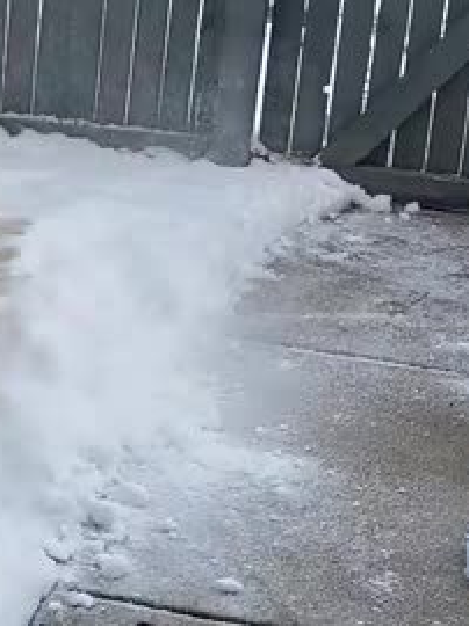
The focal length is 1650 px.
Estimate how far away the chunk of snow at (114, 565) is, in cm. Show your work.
Edge pixels: (95, 565), (133, 567)
Real size ≈ 6.6 cm
Size in pixels = sqrt((133 - 95)^2 + (567 - 565)^2) = 38 px
Depth = focal length * real size / size in pixels = 1650 * 6.6 / 38 = 286.6 cm
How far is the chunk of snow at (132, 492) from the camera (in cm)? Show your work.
Edge pixels: (111, 487), (149, 500)
Real size ≈ 7.7 cm
Size in pixels = sqrt((149 - 111)^2 + (500 - 487)^2) = 40 px
Depth = focal length * real size / size in pixels = 1650 * 7.7 / 40 = 317.6 cm
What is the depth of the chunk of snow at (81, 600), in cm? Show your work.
Edge pixels: (63, 597), (95, 602)
Real size ≈ 5.4 cm
Size in pixels = sqrt((95 - 63)^2 + (602 - 597)^2) = 32 px
Depth = focal length * real size / size in pixels = 1650 * 5.4 / 32 = 278.4 cm
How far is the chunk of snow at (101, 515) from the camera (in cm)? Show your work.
Edge pixels: (85, 515), (117, 515)
Real size ≈ 5.9 cm
Size in pixels = 117 - 85 = 32 px
Depth = focal length * real size / size in pixels = 1650 * 5.9 / 32 = 304.2 cm
